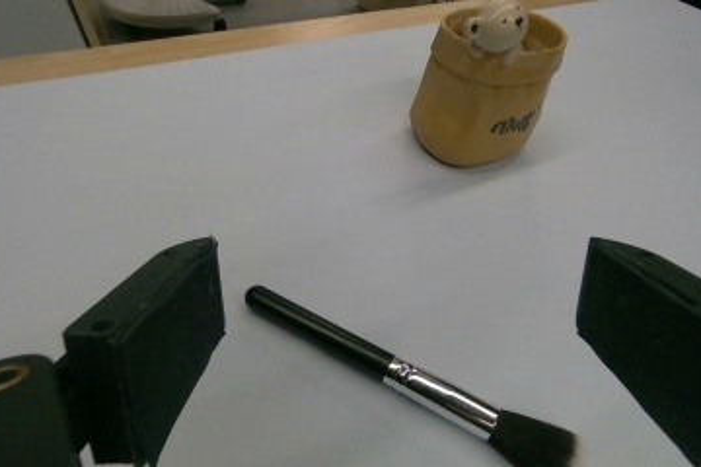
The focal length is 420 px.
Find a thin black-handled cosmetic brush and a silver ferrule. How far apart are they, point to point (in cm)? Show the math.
Thin black-handled cosmetic brush: pixel (532, 442), depth ≈ 15.6 cm
Silver ferrule: pixel (433, 392), depth ≈ 16.8 cm
Gap in the image plane ≈ 3.8 cm
Depth gap = 16.8 - 15.6 = 1.2 cm
Distance = √(gap in the image plane² + depth gap²) = √(3.8² + 1.2²) = 4.0 cm
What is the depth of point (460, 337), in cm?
19.6
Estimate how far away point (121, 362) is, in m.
0.06
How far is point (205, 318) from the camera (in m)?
0.09
